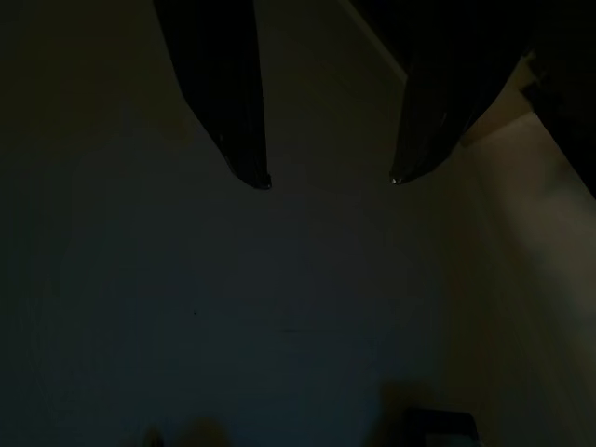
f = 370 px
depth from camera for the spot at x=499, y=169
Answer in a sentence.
From where the picture was taken, the spot at x=499, y=169 is about 80.9 centimetres away.

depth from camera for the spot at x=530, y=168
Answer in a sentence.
From where the picture was taken, the spot at x=530, y=168 is about 79.4 centimetres away.

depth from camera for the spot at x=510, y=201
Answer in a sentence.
From where the picture was taken, the spot at x=510, y=201 is about 79.3 centimetres away.

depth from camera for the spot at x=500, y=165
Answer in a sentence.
From where the picture was taken, the spot at x=500, y=165 is about 81.0 centimetres away.

